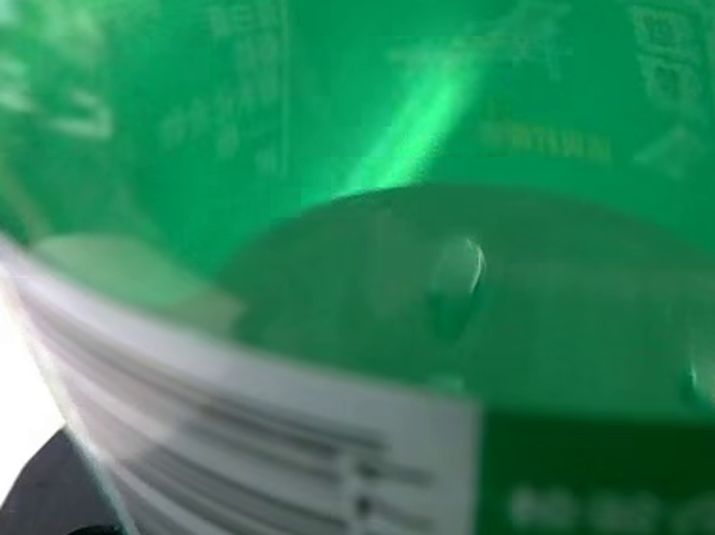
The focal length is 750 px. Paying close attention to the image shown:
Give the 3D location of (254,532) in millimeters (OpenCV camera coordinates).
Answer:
(-9, 24, 67)

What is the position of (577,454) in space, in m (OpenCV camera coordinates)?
(0.010, 0.008, 0.032)

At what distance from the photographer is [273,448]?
0.162ft

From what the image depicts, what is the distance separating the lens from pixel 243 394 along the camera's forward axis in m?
0.045

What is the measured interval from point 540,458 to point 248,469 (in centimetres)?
2.7

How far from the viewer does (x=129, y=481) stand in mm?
70

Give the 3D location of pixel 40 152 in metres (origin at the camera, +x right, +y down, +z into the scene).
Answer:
(-0.045, -0.017, 0.109)

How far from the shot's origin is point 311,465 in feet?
0.164

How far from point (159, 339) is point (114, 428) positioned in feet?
0.056

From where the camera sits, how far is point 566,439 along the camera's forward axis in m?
0.032

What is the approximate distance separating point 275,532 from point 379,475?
2.5 centimetres

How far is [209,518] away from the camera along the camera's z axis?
0.069 meters

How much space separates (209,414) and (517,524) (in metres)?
0.022

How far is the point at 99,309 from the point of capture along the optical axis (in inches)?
1.83

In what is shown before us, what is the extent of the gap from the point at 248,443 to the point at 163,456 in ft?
0.046

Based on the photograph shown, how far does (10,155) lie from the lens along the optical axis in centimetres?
10.9

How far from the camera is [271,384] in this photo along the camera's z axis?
4.2cm
